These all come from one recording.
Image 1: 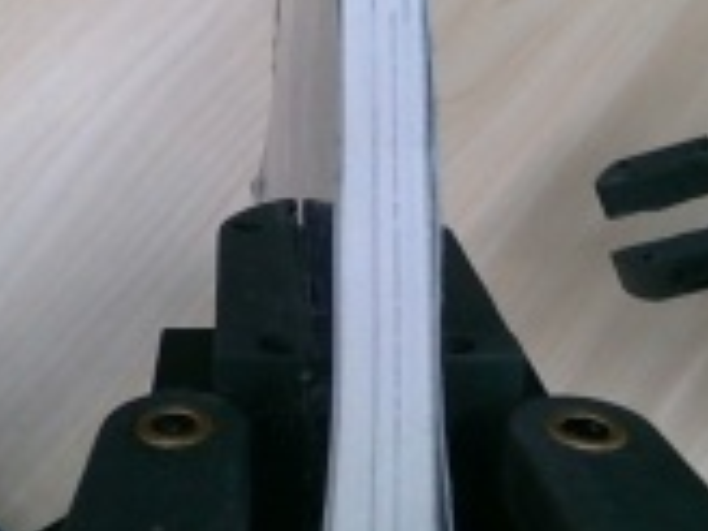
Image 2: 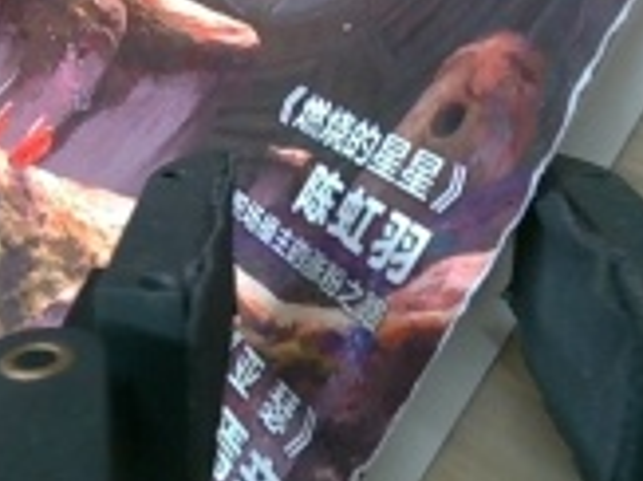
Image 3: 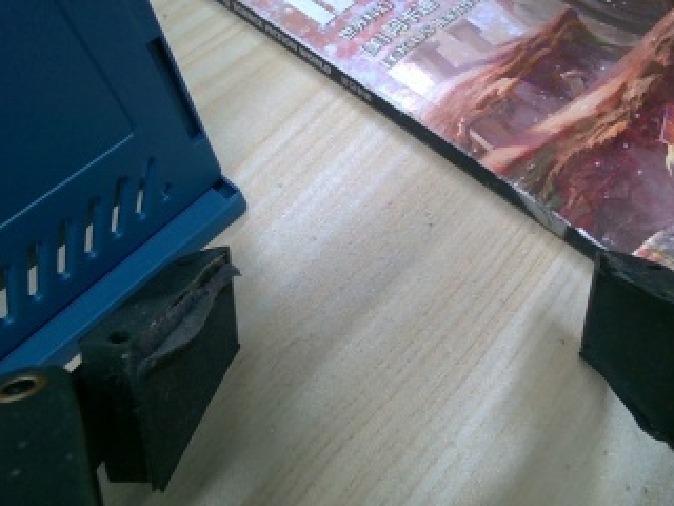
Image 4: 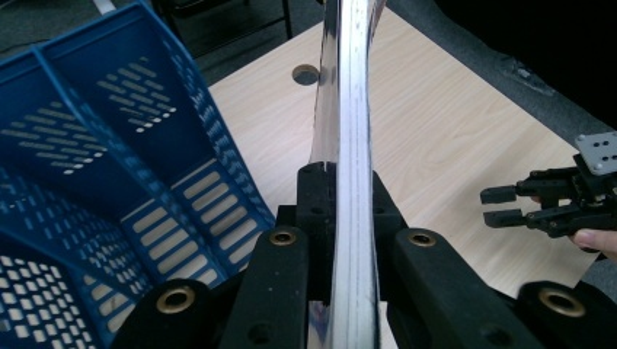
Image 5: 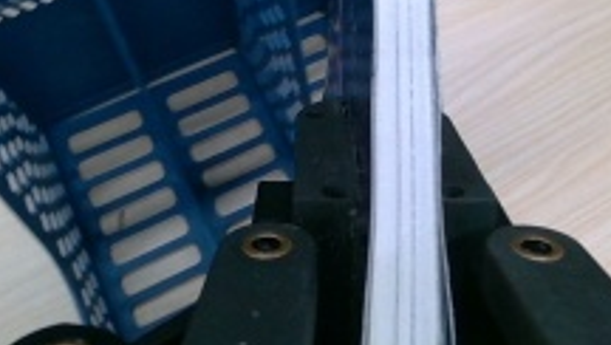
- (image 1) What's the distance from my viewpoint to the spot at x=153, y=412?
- 3.0 inches
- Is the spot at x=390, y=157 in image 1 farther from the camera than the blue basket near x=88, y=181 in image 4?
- nope
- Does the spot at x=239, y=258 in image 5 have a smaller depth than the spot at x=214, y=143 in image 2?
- yep
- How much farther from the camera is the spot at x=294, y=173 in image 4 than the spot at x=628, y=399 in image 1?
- 3.5 inches
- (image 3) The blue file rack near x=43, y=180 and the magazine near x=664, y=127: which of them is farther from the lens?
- the magazine
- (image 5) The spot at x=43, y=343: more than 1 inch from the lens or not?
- yep
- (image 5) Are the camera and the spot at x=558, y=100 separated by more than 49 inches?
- nope
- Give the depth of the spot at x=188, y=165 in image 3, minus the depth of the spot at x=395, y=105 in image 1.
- 1.4 inches
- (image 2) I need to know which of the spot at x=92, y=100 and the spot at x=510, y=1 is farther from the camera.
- the spot at x=92, y=100
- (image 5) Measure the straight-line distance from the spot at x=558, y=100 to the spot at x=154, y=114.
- 13.1 inches
